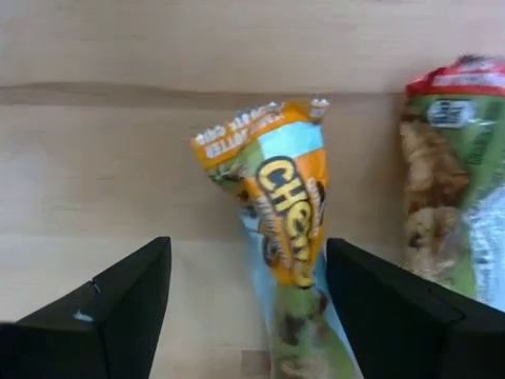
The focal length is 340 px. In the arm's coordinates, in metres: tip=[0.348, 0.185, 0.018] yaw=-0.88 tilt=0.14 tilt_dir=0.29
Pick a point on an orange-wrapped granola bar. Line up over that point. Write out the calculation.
Orange-wrapped granola bar: pixel (283, 247)
Where the gripper would land: (248, 252)
Offset right in the picture ≈ 0.006 m
Offset up in the picture ≈ 0.009 m
Picture right, in the arm's axes = (cos(yaw), sin(yaw)) = (cos(-0.88), sin(-0.88)) = (0.637, -0.771)
Picture up, in the arm's axes = (-sin(yaw), cos(yaw)) = (0.771, 0.637)
Move = offset right × picture right + offset up × picture up = 0.006 × (0.637, -0.771) + 0.009 × (0.771, 0.637) = (0.011, 0.001) m
Target = tip + move = (0.348, 0.185) + (0.011, 0.001) = (0.359, 0.186) m
Distance to move = √(0.011² + 0.001²) = 0.011 m
Lined up before the move (within 0.02 m)? 0.011 < 0.02, so yes
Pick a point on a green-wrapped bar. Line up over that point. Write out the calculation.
Green-wrapped bar: pixel (462, 179)
Where the gripper would land: (248, 252)
Offset right in the picture ≈ 0.058 m
Offset up in the picture ≈ 0.025 m
Picture right, in the arm's axes = (cos(yaw), sin(yaw)) = (cos(-0.88), sin(-0.88)) = (0.637, -0.771)
Picture up, in the arm's axes = (-sin(yaw), cos(yaw)) = (0.771, 0.637)
Move = offset right × picture right + offset up × picture up = 0.058 × (0.637, -0.771) + 0.025 × (0.771, 0.637) = (0.056, -0.029) m
Target = tip + move = (0.348, 0.185) + (0.056, -0.029) = (0.404, 0.156) m
Distance to move = √(0.056² + (-0.029)²) = 0.063 m
Lined up before the move (within 0.02 m)? 0.063 ≥ 0.02, so no
